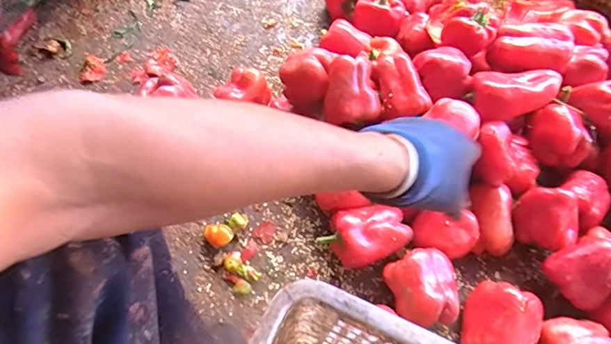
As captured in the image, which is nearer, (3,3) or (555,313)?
(555,313)

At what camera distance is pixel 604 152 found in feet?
2.37

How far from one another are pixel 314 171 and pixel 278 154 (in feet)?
0.11

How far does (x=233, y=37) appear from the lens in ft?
3.02

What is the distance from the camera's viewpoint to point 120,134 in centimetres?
19.0

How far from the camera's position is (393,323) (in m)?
0.37

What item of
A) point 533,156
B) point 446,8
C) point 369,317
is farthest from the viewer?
point 446,8

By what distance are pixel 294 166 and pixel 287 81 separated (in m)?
0.46

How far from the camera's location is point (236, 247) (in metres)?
0.69

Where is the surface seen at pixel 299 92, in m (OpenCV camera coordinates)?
(-0.010, -0.128, 0.712)

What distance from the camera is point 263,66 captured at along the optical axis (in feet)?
2.90

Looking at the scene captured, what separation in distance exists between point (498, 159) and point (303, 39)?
0.48 metres

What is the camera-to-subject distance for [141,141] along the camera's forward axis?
199 millimetres

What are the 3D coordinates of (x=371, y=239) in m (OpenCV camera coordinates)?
(0.095, 0.096, 0.627)

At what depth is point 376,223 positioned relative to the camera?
642 millimetres

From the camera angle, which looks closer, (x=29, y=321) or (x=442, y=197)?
(x=29, y=321)

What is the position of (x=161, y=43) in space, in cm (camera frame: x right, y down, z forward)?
(-29.9, -26.7, 91.4)

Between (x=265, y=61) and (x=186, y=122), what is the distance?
70.0 centimetres

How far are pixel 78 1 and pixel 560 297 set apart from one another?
3.723 ft

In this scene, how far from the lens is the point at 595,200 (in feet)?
2.23

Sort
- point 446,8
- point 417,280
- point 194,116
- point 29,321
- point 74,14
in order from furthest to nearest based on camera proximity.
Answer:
point 74,14 > point 446,8 > point 417,280 > point 29,321 > point 194,116

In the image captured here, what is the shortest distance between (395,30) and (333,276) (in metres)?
0.49

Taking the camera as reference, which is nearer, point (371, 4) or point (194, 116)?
point (194, 116)
